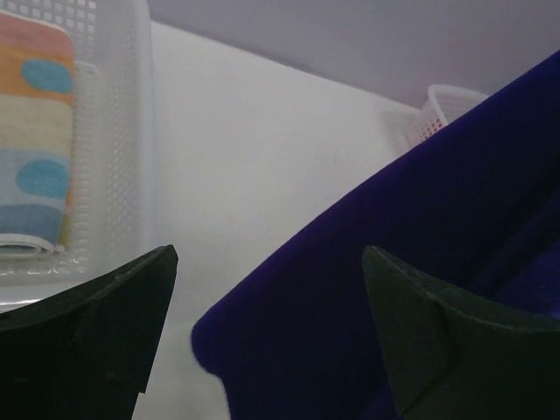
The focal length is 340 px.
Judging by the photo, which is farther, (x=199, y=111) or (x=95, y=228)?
(x=199, y=111)

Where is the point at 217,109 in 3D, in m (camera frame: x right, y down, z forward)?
(-0.095, -0.153, 0.498)

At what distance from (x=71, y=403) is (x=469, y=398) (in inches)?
3.42

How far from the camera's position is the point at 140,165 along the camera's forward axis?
30.4 cm

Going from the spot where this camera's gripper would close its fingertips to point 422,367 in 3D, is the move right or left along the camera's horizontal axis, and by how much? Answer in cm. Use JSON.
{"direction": "right", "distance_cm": 4.2}

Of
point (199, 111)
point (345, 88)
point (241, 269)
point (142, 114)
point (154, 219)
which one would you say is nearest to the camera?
point (154, 219)

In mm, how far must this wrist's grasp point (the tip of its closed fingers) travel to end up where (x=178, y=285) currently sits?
256

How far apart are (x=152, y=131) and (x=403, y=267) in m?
0.282

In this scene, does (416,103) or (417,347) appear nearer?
(417,347)

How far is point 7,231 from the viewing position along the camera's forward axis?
266 mm

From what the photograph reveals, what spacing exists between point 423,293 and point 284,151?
459 mm

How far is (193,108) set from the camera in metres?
0.478

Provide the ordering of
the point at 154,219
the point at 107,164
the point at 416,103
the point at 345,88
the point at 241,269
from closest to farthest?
the point at 154,219 < the point at 107,164 < the point at 241,269 < the point at 345,88 < the point at 416,103

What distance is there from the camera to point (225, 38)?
0.558 metres

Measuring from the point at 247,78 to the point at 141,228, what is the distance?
0.366 metres

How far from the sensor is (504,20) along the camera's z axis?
0.600 metres

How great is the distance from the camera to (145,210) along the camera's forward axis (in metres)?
0.287

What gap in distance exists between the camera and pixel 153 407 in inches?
12.51

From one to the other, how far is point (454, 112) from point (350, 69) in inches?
10.59

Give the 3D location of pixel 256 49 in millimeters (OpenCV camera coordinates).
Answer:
(-44, -286, 588)

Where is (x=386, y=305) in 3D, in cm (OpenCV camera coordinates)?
(3.6, 3.1, 11.8)

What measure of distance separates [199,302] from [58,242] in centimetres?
15.0

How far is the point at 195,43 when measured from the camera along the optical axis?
0.530 metres

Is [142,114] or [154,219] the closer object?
[154,219]

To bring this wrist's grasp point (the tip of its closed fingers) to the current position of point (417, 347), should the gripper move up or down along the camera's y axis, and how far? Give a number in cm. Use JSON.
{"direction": "down", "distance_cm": 2.0}

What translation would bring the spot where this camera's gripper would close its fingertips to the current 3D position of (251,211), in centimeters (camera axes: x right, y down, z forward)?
(-3.5, -2.1, 30.8)

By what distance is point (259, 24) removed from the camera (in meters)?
0.543
